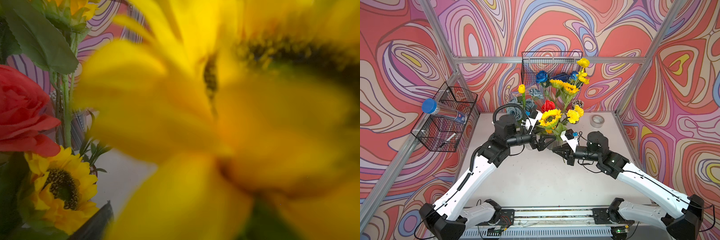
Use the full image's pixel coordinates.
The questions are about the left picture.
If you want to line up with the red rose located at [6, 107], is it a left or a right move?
left
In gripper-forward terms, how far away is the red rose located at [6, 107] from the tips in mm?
41 mm
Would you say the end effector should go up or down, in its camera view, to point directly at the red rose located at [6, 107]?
up
